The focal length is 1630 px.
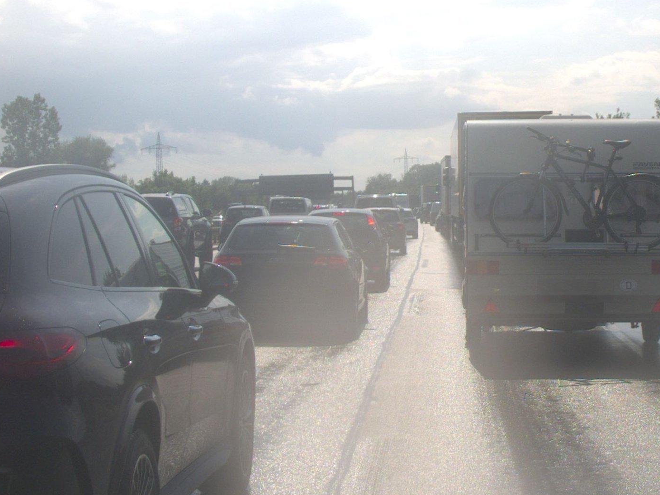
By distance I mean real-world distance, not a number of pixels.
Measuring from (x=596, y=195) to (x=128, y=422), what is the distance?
11.1m

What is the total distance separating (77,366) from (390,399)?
7.68m

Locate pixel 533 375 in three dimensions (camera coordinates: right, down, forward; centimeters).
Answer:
(200, 124, 1596)

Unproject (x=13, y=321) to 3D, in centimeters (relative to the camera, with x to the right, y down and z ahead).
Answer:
(-92, 22, 475)

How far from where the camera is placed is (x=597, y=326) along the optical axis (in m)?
16.2

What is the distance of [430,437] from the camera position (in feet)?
34.7

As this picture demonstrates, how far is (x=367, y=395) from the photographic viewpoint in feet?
42.6

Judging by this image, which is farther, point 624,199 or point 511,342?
point 624,199

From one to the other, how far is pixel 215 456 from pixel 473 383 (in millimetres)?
6587

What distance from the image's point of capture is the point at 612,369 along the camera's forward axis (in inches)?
598

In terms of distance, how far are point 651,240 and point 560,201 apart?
945 millimetres

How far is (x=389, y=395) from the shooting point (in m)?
12.9

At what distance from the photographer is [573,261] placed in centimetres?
1577

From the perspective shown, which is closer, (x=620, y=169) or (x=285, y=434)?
(x=285, y=434)

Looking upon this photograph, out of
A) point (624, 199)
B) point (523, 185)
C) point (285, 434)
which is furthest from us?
point (624, 199)

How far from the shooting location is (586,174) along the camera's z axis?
15906 mm

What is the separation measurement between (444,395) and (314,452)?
10.1 feet

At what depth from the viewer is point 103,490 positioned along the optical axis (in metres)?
5.06

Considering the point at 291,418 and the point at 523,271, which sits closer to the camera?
the point at 291,418

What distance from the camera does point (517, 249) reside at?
51.8 ft

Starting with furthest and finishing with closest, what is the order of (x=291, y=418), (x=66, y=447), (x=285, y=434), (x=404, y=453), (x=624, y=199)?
(x=624, y=199) > (x=291, y=418) > (x=285, y=434) > (x=404, y=453) > (x=66, y=447)

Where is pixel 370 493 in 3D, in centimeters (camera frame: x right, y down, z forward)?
(22, 130, 866)

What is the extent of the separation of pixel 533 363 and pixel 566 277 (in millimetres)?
892
